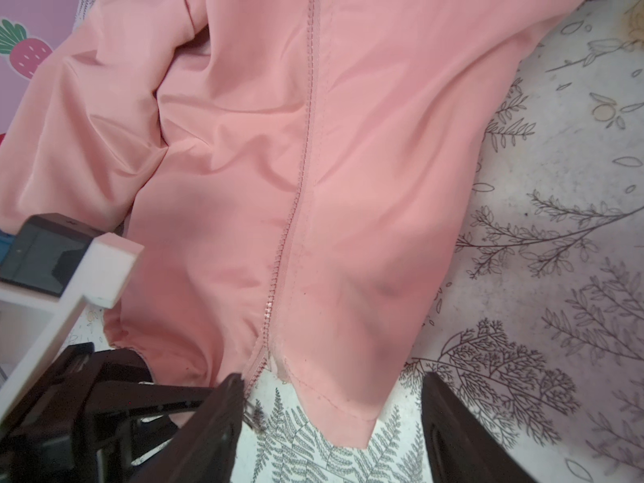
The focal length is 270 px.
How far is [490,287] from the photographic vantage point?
0.131 m

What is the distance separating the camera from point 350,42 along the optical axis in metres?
0.138

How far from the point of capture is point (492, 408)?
0.126 metres

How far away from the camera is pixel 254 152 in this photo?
196mm

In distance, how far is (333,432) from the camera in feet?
0.472

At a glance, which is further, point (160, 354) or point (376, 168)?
point (160, 354)

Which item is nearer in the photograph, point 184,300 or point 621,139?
point 621,139

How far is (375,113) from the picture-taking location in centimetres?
13.4

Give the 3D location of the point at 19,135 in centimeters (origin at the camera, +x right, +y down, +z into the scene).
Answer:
(-25.4, -8.4, 23.6)

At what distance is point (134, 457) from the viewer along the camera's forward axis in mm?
163

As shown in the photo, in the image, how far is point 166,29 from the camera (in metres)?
0.198

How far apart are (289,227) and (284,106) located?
0.078m

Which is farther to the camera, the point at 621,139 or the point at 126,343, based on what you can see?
the point at 126,343

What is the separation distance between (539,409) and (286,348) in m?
0.127

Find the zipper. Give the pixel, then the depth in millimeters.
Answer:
(285, 250), 175 millimeters

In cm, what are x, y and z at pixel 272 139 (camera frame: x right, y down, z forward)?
(-3.5, -6.7, 19.1)

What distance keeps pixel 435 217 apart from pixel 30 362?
195 mm

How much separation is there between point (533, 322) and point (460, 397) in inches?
1.93
